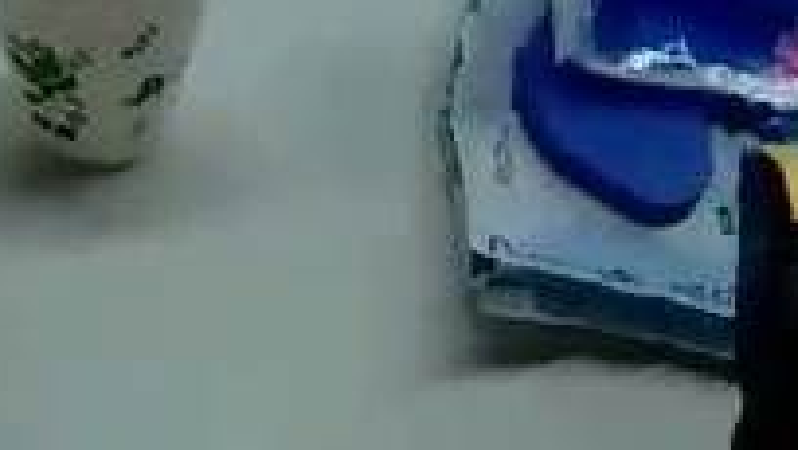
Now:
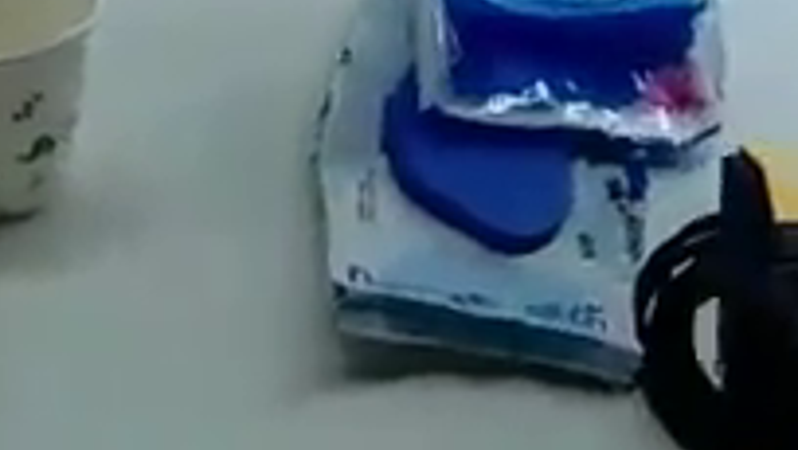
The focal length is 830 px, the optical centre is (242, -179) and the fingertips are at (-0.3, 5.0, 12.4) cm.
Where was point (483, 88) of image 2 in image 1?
[623, 42]
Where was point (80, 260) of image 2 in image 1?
[188, 215]
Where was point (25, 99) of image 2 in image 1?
[138, 33]
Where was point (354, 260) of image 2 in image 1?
[493, 228]
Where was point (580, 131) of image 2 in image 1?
[720, 94]
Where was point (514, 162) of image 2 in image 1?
[653, 125]
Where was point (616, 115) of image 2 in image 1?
[754, 79]
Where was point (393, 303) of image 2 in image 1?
[540, 278]
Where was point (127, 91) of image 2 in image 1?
[237, 34]
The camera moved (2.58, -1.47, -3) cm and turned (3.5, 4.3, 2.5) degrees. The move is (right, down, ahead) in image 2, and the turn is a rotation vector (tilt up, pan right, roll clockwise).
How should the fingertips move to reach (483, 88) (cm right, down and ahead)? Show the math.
Same point in image 1: (623, 42)
Lens distortion: too large to triangulate
Depth ≈ 30.4 cm
Right of the camera ≈ 9.4 cm
Down from the camera ≈ 10.4 cm
Offset = (right, down, depth) − fingertips = (9.4, 10.4, 30.4) − (-0.3, 5.0, 12.4) = (9.7, 5.4, 18.0) cm
Between the fingers? no
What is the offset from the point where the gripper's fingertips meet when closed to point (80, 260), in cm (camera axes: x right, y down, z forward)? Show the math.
Same point in image 1: (188, 215)
Lens distortion: too large to triangulate
Depth ≈ 24.7 cm
Right of the camera ≈ -5.4 cm
Down from the camera ≈ 14.7 cm
Offset = (right, down, depth) − fingertips = (-5.4, 14.7, 24.7) − (-0.3, 5.0, 12.4) = (-5.1, 9.7, 12.3) cm
Between the fingers? no
